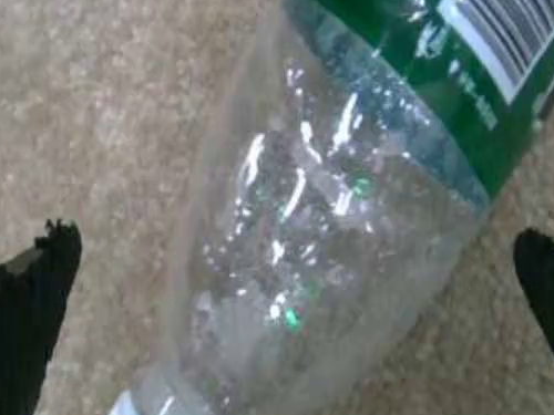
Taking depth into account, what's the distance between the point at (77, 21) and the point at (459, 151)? 13.9 centimeters.
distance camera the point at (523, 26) 9.9 centimeters.
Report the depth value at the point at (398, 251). 11.2 centimeters.
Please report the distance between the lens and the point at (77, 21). 18.6 centimeters.
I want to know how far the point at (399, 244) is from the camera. 11.1 centimeters.
